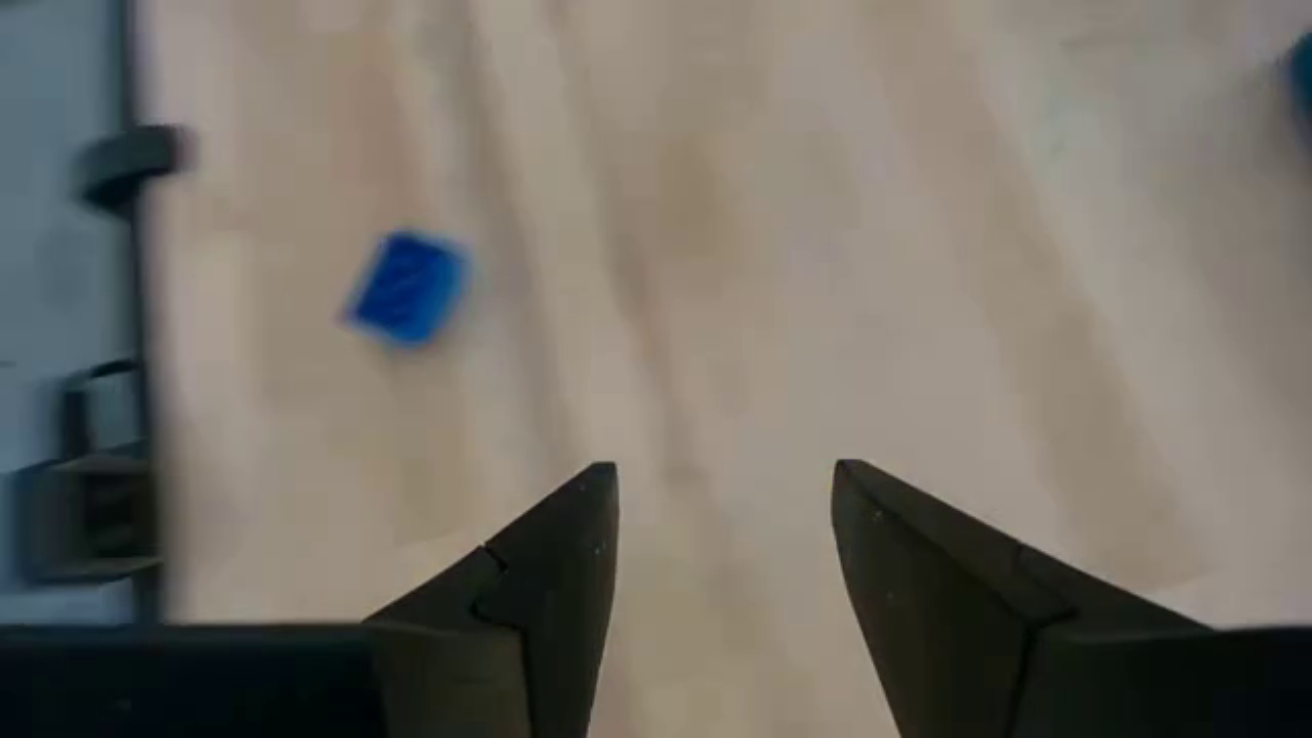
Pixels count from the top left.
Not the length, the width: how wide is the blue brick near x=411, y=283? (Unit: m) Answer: I'd estimate 0.040 m.
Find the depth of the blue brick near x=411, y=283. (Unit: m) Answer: I'd estimate 0.290 m.
